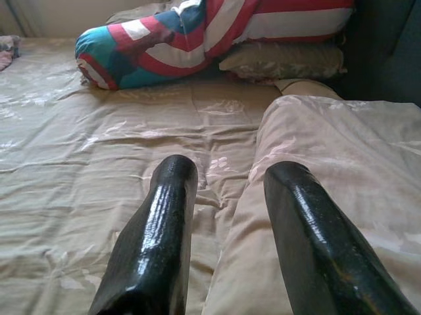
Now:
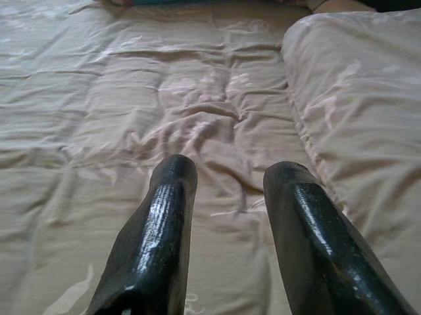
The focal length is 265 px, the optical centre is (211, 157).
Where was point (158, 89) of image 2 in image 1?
[142, 177]
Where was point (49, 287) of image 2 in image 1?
out of view
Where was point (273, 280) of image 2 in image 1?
out of view
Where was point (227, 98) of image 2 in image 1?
[207, 184]
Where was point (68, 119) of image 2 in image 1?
[53, 217]
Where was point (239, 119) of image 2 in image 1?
[220, 206]
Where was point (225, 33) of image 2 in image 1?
[204, 115]
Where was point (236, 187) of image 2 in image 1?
hidden
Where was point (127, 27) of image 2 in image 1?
[112, 112]
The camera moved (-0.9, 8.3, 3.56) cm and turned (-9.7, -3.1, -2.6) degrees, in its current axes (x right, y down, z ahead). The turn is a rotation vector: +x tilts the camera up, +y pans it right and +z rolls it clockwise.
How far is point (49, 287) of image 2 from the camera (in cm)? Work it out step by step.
In image 1: out of view, so can't triangulate
Depth by eye ≈ 28.6 cm
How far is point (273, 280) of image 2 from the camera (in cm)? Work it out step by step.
In image 1: out of view, so can't triangulate
Depth by eye ≈ 28.9 cm
